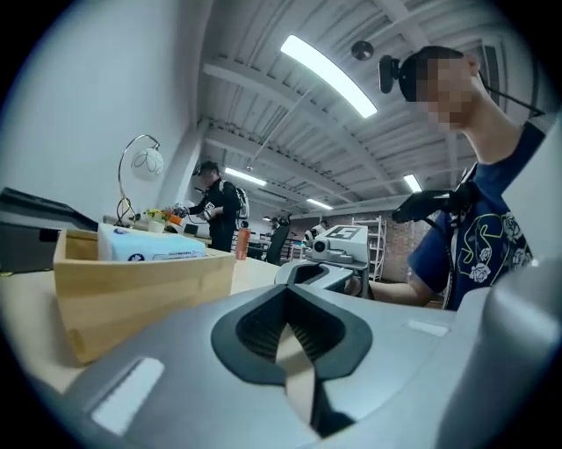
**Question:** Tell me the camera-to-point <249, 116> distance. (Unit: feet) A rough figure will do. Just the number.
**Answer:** 7

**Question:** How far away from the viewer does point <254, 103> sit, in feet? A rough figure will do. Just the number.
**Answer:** 6

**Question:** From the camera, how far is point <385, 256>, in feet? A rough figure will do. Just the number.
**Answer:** 13

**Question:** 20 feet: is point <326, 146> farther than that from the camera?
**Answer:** no

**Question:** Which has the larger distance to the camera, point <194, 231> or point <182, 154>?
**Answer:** point <182, 154>

